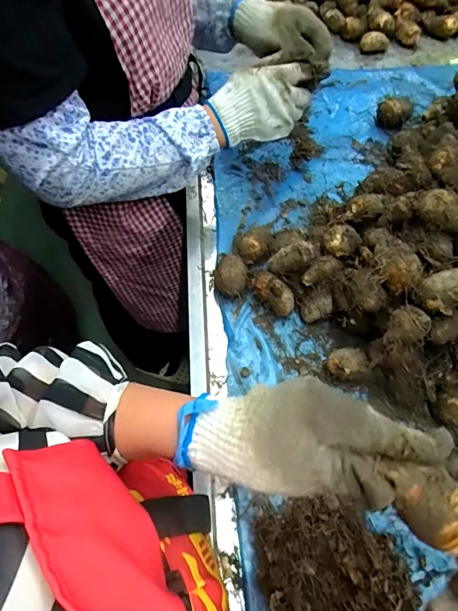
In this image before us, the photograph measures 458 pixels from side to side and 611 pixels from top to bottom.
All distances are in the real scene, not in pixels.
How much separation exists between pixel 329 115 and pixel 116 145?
42.9 centimetres

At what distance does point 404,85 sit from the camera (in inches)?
29.39

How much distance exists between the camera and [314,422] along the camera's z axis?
0.246m

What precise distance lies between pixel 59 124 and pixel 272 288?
11.79 inches

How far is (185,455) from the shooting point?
265 millimetres

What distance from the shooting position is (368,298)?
43.1 cm

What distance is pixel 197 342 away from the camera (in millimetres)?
514

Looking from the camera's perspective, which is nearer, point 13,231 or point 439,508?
point 439,508

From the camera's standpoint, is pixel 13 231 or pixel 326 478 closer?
pixel 326 478

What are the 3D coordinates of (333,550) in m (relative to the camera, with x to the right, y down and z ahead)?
(0.104, 0.244, 0.404)

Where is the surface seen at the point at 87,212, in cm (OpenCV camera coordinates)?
(-20.3, -13.4, 58.2)

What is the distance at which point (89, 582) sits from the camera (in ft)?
0.599

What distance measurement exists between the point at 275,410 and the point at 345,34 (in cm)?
82.9

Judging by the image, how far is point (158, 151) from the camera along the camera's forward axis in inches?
19.20

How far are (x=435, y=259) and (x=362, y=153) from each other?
32.9 cm

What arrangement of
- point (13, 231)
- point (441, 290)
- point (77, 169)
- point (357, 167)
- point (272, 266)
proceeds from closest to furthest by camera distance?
1. point (441, 290)
2. point (77, 169)
3. point (272, 266)
4. point (357, 167)
5. point (13, 231)

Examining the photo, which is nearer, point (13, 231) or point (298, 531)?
point (298, 531)

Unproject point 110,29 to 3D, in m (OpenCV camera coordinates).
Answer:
(-0.119, -0.278, 0.410)

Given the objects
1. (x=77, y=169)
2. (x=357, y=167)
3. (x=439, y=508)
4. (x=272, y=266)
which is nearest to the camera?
(x=439, y=508)

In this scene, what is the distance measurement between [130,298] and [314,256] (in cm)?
40.9

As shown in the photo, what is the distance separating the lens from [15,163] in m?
0.436

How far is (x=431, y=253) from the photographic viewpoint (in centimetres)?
42.0

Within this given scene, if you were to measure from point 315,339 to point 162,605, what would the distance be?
1.231 feet
